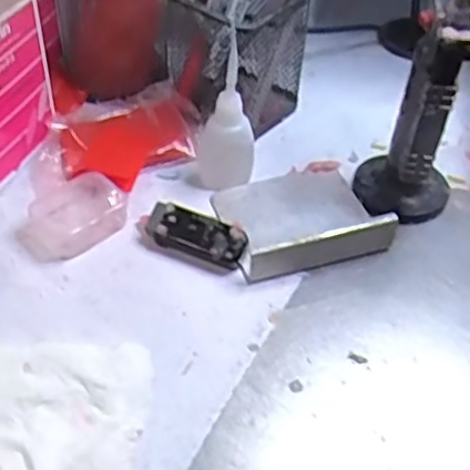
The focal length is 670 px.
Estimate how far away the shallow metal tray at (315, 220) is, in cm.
41.1
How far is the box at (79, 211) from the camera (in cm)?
40.6
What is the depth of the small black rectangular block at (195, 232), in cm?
39.9
